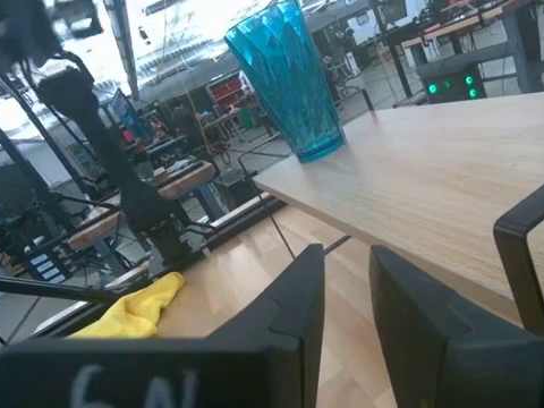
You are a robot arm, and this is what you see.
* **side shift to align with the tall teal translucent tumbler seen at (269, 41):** Left by 2.4 in.
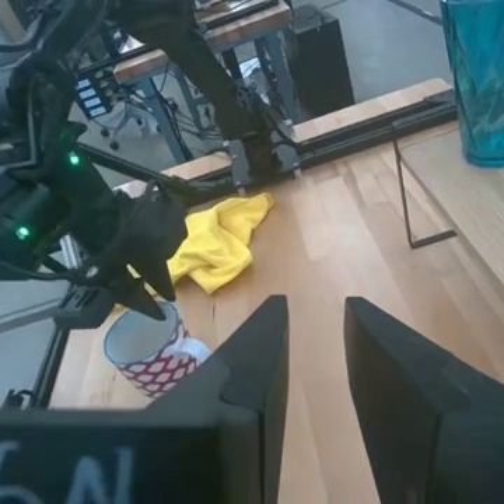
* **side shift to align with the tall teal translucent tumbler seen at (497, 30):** Right by 7.0 in.
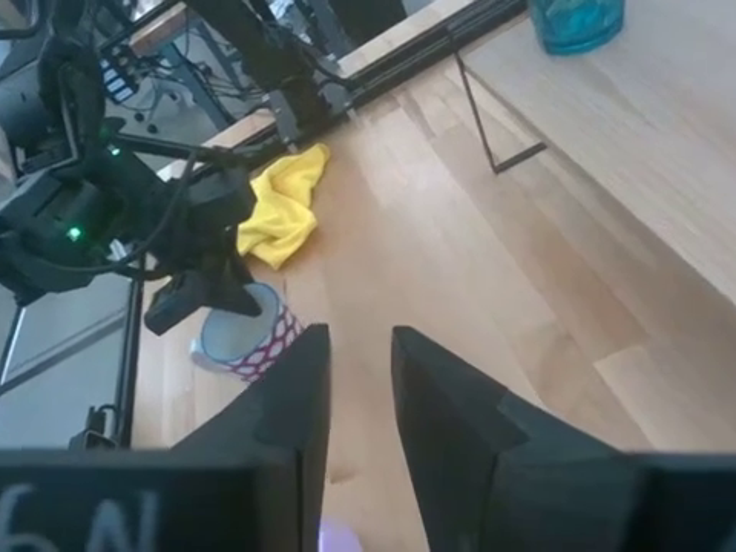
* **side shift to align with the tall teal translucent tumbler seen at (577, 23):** Right by 7.6 in.
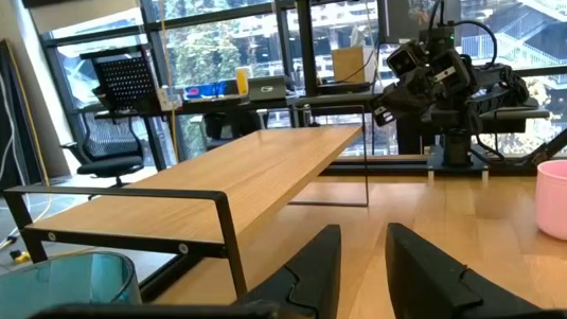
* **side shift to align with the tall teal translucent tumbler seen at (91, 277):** Left by 6.1 in.
